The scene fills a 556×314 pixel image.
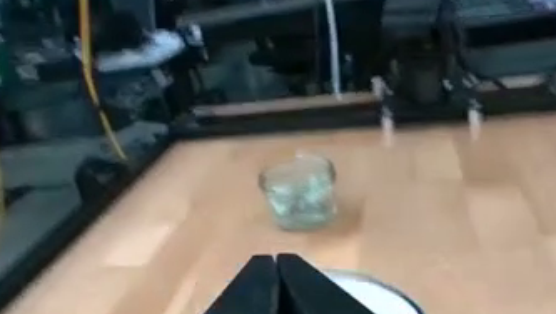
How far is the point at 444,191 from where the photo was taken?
0.534 metres

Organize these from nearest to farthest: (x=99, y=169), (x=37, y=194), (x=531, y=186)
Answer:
1. (x=531, y=186)
2. (x=99, y=169)
3. (x=37, y=194)

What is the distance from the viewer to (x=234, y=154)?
0.722 m

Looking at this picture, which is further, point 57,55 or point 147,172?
point 57,55

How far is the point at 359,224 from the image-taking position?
0.494 meters

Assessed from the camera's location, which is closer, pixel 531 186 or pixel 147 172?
pixel 531 186

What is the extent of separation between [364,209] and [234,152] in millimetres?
261

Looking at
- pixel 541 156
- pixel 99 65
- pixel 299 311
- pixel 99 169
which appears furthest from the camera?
pixel 99 65

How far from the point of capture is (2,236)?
8.907 ft

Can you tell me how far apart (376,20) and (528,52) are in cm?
29.2

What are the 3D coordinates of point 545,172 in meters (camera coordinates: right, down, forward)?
(0.253, 0.016, 0.540)

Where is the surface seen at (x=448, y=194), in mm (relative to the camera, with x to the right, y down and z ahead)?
(159, 36, 525)

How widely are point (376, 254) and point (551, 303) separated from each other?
5.03 inches

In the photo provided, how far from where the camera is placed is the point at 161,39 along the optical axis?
250.0cm

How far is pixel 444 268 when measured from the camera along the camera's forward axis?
411mm

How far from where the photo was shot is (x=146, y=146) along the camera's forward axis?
2.447ft

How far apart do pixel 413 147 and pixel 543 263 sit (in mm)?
263

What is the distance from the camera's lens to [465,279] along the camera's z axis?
0.394 meters

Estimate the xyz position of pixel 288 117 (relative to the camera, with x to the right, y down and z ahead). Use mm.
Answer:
(12, -56, 788)

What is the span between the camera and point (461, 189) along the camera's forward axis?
1.748ft

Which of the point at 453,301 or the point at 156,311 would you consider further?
the point at 156,311

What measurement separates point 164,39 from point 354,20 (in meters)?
1.609

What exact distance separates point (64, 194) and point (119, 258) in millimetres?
2883
